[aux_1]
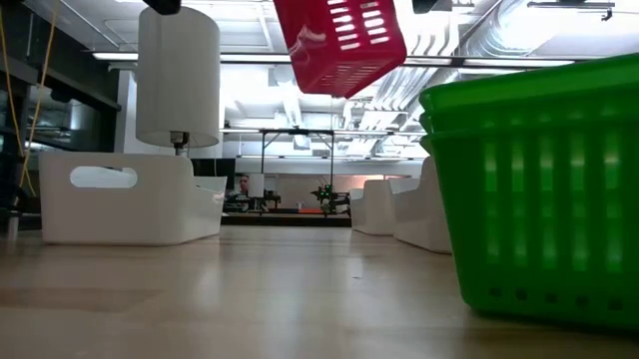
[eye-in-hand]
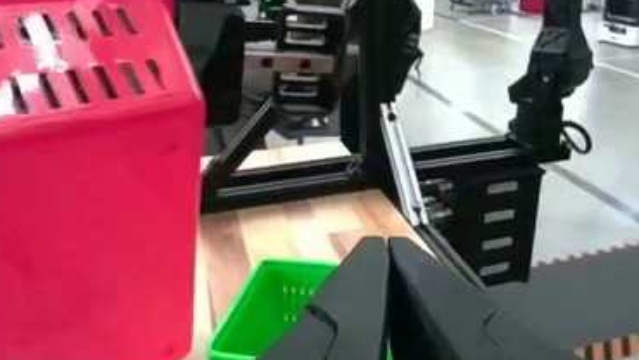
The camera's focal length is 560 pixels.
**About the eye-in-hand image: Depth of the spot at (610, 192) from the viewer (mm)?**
2623 millimeters

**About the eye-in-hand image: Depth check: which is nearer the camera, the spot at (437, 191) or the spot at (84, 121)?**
the spot at (84, 121)

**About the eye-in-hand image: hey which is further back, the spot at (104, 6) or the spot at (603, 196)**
the spot at (603, 196)

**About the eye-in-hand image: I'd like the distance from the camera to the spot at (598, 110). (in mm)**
3708 millimeters

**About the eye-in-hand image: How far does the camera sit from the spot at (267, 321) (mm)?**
433 millimeters

